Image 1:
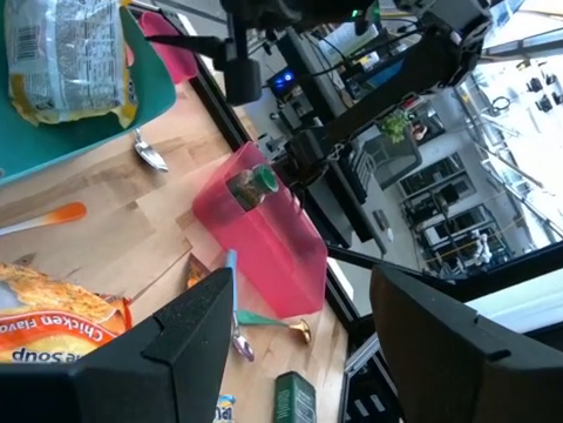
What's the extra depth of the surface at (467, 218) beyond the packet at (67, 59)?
4.25 metres

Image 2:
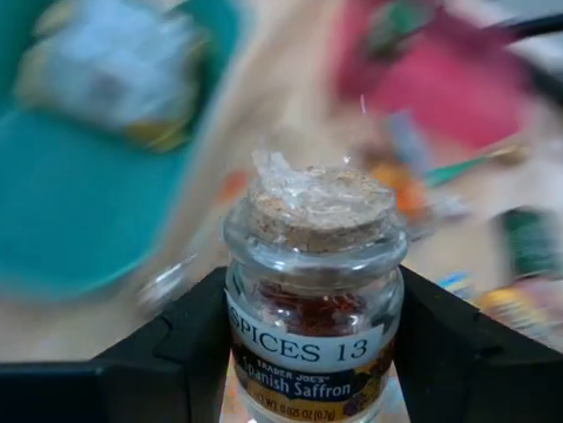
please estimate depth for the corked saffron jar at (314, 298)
0.07 metres

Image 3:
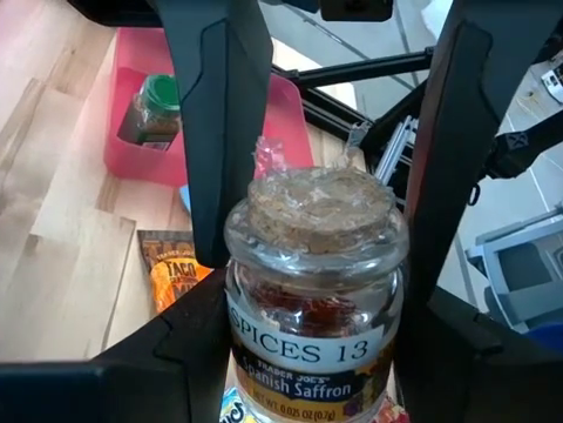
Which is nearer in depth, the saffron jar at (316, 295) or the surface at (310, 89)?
The saffron jar at (316, 295)

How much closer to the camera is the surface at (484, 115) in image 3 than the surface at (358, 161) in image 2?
0.37 metres

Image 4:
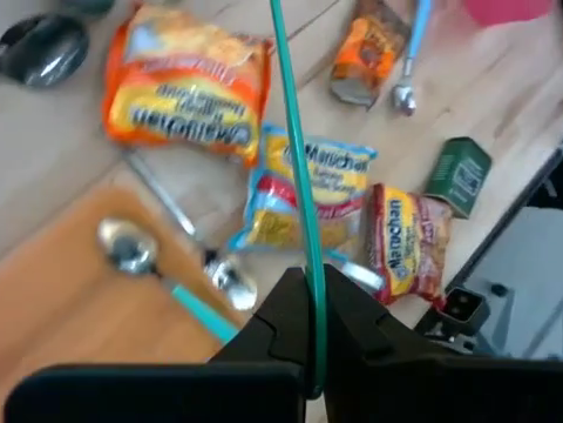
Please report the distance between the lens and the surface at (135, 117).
0.27 metres

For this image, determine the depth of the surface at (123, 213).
0.31 metres

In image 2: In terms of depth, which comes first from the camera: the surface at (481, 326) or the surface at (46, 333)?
The surface at (481, 326)

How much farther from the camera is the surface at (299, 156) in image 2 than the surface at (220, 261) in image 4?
0.07 metres

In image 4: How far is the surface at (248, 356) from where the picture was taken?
0.06 metres

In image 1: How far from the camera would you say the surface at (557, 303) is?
3.73 metres

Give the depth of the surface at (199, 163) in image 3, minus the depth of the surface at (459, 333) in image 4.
-0.37 metres

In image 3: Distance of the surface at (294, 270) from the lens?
0.07 metres

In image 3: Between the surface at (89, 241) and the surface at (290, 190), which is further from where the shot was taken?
The surface at (89, 241)

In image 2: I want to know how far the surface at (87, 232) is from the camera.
0.30 metres

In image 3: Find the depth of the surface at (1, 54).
0.39 metres

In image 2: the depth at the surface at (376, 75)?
0.43 metres

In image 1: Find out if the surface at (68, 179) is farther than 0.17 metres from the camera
Yep

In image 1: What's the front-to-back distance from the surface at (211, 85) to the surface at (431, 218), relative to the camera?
3.98 metres

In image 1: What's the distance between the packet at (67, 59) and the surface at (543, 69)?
4.95 metres

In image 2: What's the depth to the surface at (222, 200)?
0.36 metres

